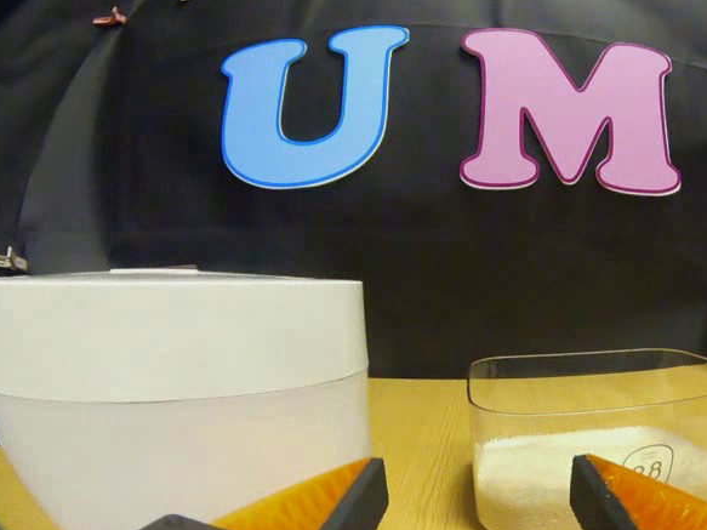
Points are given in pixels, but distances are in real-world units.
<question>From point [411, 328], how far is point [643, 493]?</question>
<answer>About 51.7 centimeters</answer>
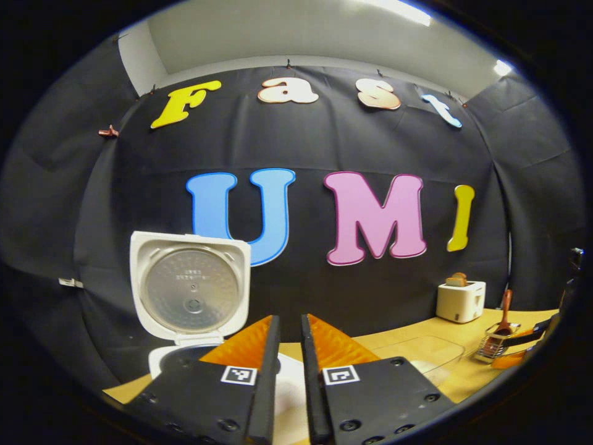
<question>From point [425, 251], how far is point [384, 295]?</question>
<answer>About 22.0 centimeters</answer>
